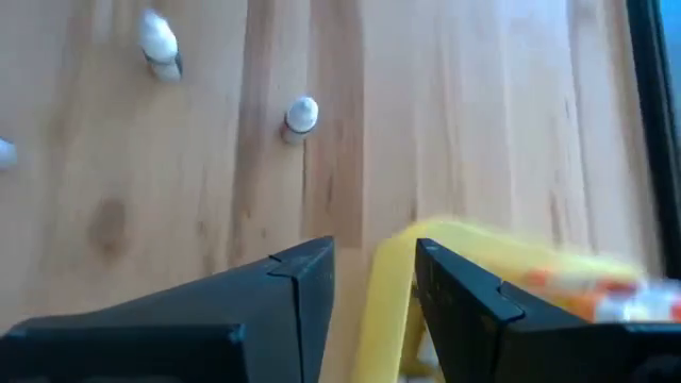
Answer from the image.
1. To point directly at the white cap @ (156, 36), which way does the arm need to shift in the wrist camera view, upward or downward?
up
2. Align with the white cap @ (156, 36): left or right?
left
3. fingertips to the white cap @ (156, 36), forward component along the gripper's pointing direction only? Measure in millimetres. Digits only.
97
